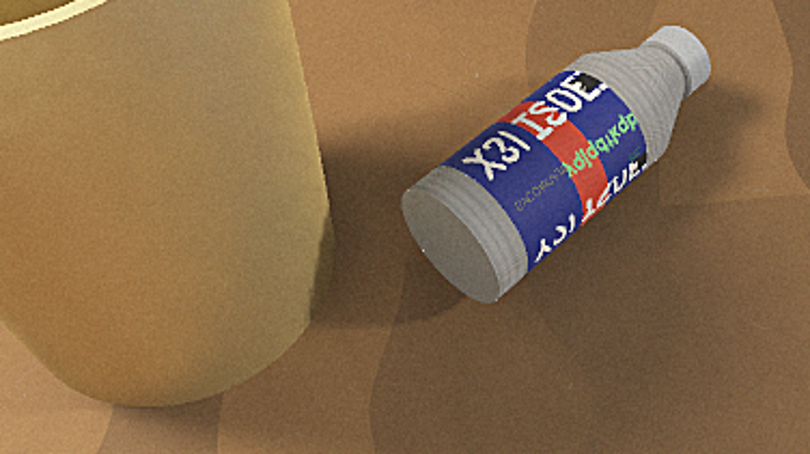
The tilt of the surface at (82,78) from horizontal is 90°.
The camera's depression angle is 55°.
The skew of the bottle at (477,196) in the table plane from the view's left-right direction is 42°.
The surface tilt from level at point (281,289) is 88°.
